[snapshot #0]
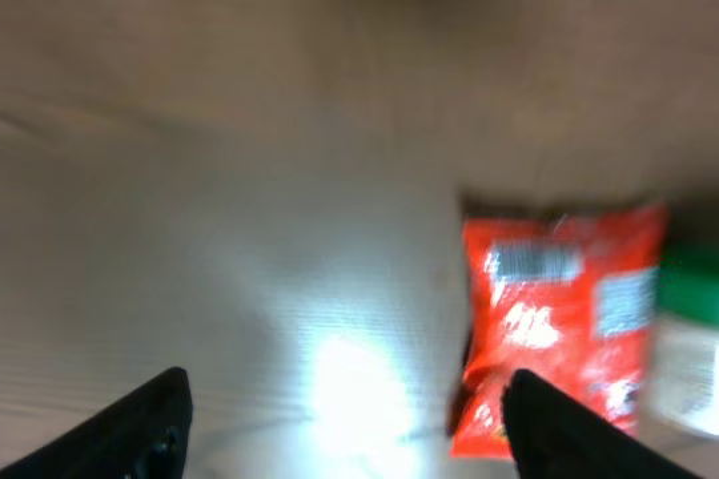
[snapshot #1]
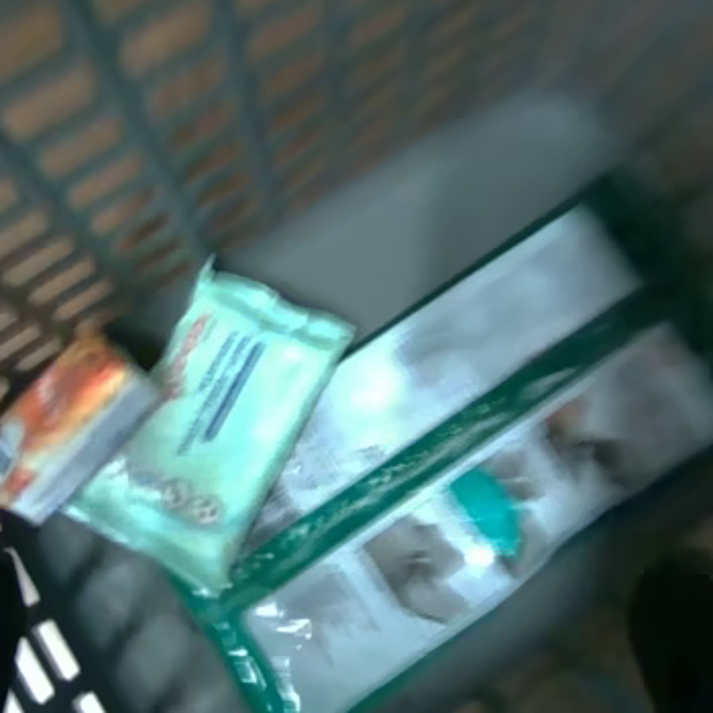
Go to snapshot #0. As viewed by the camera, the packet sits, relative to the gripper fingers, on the right.
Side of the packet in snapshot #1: left.
